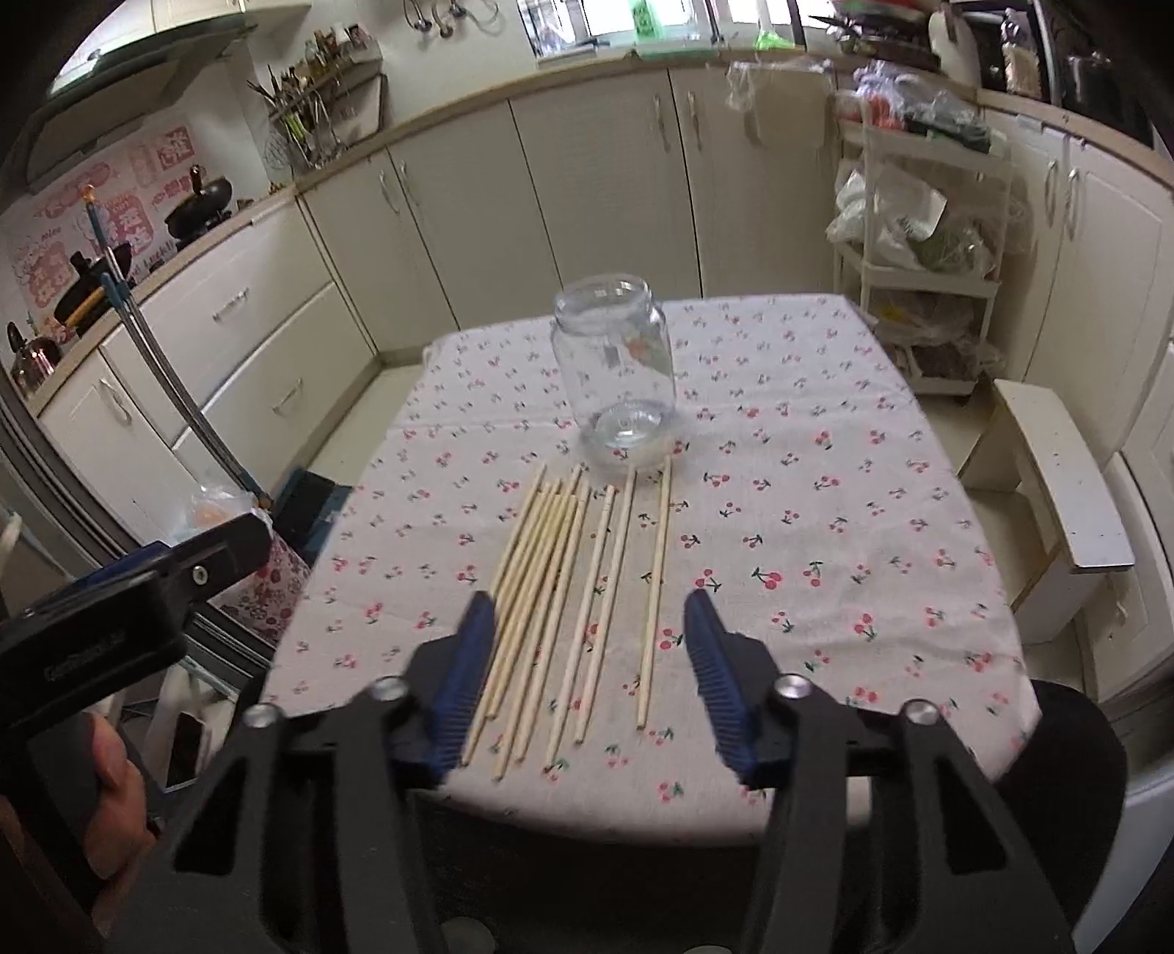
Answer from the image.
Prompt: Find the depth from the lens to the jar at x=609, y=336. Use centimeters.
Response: 27.9 cm

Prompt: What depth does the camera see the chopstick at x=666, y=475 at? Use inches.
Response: 12.7 in

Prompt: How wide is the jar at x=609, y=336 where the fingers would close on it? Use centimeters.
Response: 7.9 cm

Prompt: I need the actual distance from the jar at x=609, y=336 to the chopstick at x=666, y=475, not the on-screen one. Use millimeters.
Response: 107 mm

